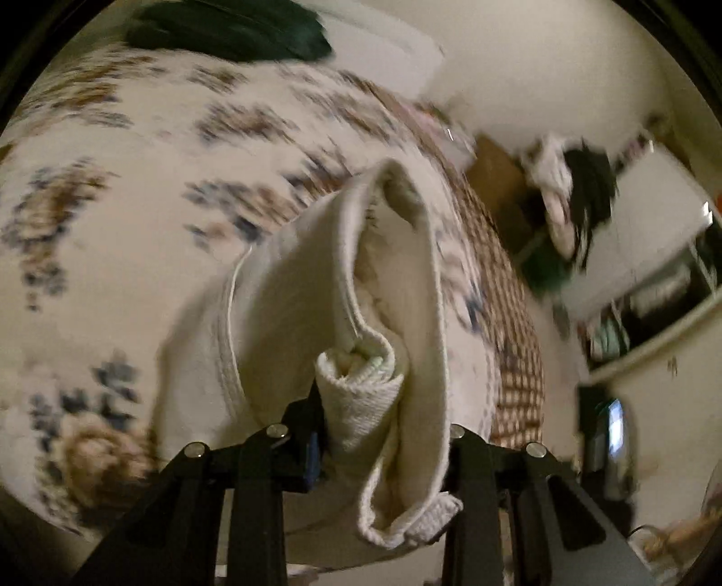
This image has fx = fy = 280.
How far back from the lens is the spot at pixel (561,218)? Use metres. Round it.
1.4 m.
How far back from the lens is the spot at pixel (572,210)? Use metres. Round it.
1.3 m.
How far back from the lens is the spot at pixel (422,108)? Use metres. Round it.
1.6 m.
How far back from the lens is the spot at pixel (369,75)? Use metres. Round it.
1.2 m.
How far back from the lens is the spot at pixel (591,299)? Use metres. Round it.
1.8 m.
How far back from the lens is the spot at pixel (527,98)? Use metres. Round it.
1.4 m.
The spot at pixel (572,210) and the spot at pixel (561,218): distance? Use metres. Round it.
0.1 m.
0.9 m — is the spot at pixel (457,161) closer than that to the camera? Reply YES or NO.
NO.
